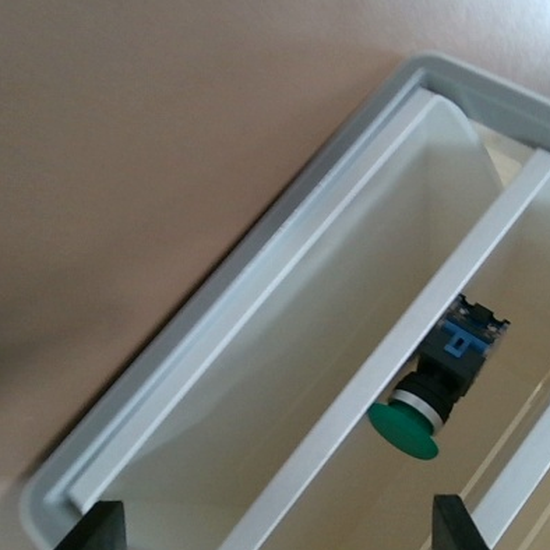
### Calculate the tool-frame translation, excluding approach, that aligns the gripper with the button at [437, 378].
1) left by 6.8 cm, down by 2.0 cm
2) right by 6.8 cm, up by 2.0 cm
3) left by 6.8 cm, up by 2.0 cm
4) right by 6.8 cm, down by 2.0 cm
2) right by 6.8 cm, up by 2.0 cm

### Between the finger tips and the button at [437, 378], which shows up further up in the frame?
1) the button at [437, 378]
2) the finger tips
1) the button at [437, 378]

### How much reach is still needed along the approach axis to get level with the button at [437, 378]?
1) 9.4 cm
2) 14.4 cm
1) 9.4 cm

